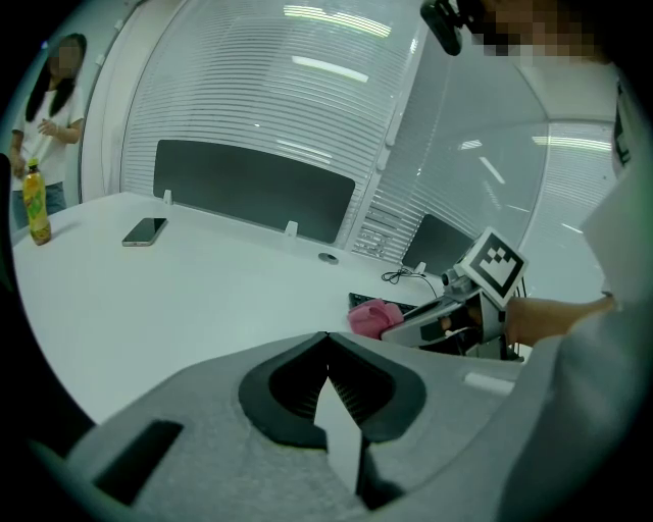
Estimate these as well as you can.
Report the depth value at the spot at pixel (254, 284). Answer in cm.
27.2 centimetres
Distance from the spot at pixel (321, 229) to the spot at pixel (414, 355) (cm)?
50.5 centimetres
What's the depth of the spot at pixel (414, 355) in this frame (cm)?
6.1 centimetres
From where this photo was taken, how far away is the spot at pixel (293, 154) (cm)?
46.7 centimetres
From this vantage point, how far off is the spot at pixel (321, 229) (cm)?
54.0 centimetres
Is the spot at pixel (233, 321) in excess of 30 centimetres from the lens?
No
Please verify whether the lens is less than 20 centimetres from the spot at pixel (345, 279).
No
